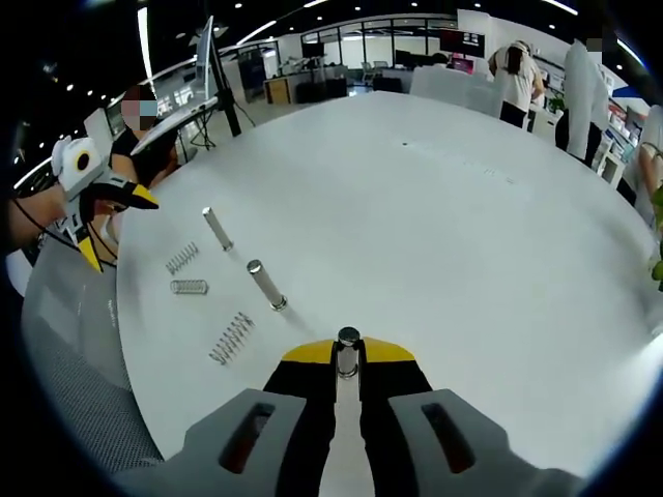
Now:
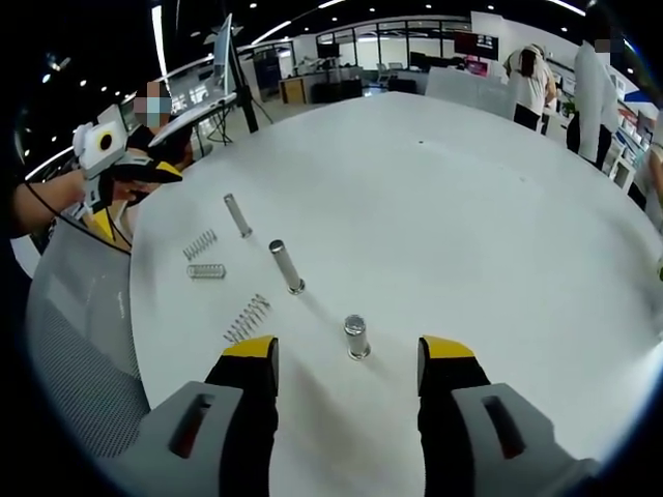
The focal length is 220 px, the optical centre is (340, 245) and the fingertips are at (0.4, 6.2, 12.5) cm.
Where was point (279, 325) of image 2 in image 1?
[263, 342]
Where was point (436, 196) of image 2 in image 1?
[422, 201]
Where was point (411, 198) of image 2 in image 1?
[396, 204]
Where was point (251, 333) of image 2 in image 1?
[236, 351]
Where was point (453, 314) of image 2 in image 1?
[439, 323]
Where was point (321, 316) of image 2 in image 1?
[304, 331]
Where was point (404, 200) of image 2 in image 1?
[388, 207]
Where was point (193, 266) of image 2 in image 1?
[176, 282]
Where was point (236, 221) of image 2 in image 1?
[217, 234]
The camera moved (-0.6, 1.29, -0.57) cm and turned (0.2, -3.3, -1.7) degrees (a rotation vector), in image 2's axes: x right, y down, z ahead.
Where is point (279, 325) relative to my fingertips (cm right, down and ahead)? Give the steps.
Match in image 1: (263, 342)
Lens distortion: too large to triangulate
Depth by eye: about 17.2 cm
Right of the camera: about -5.2 cm
Down from the camera: about 6.8 cm
Offset = (right, down, depth) - fingertips = (-5.2, 6.8, 17.2) - (0.4, 6.2, 12.5) = (-5.6, 0.6, 4.7) cm
If I closed now, would that point be between the fingertips? no
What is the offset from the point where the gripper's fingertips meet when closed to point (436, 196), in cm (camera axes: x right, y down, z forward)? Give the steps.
Match in image 1: (422, 201)
Lens distortion: small
With the camera's turn undone = (422, 201) rotated by (-0.2, 3.3, 1.7) degrees = (438, 203)
Disparity in y = 203 - 196 = 7 px, too small to triangulate
Depth by eye: about 26.8 cm
Right of the camera: about 12.8 cm
Down from the camera: about -6.5 cm
Offset = (right, down, depth) - fingertips = (12.8, -6.5, 26.8) - (0.4, 6.2, 12.5) = (12.4, -12.7, 14.3) cm
If I closed now, would that point be between the fingertips? no
